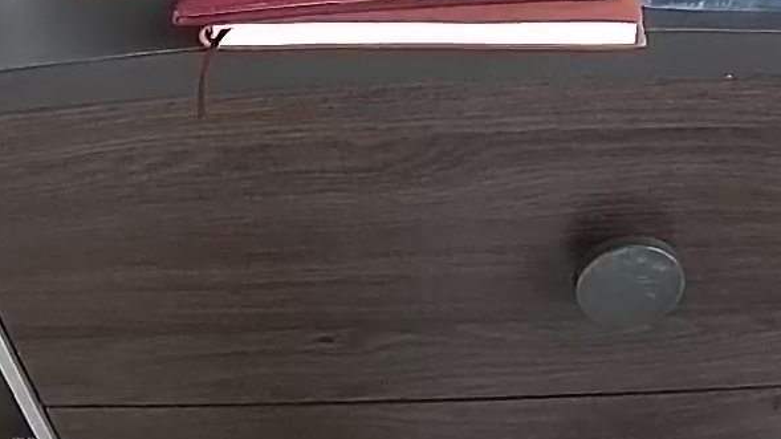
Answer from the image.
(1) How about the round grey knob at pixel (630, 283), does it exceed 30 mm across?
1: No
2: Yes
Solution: 2
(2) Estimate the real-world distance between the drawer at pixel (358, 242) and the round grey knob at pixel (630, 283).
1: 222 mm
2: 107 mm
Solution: 2
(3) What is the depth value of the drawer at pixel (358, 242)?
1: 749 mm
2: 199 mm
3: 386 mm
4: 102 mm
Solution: 3
